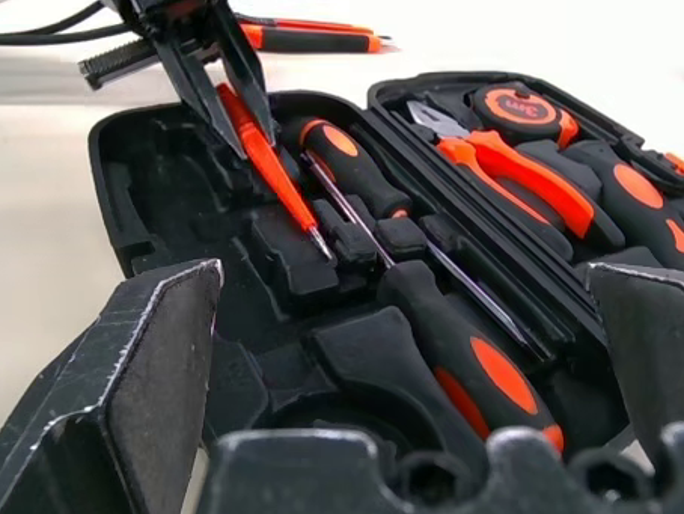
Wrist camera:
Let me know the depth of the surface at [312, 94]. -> 32.7cm
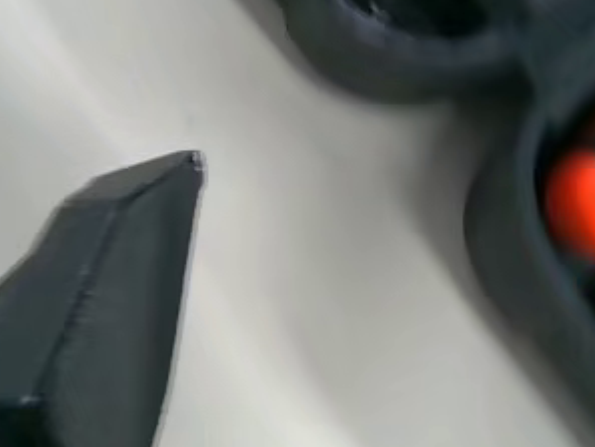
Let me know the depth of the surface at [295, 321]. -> 14.7cm
